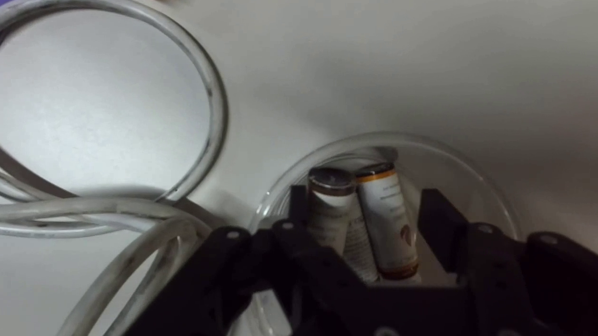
How far away from the viewer does the point at (212, 81) sit? -> 198 mm
How much distance lies between the point at (68, 209) and the point at (239, 24), point to point? -> 132 mm
What's the camera depth reading for the point at (310, 288)? -> 90 mm
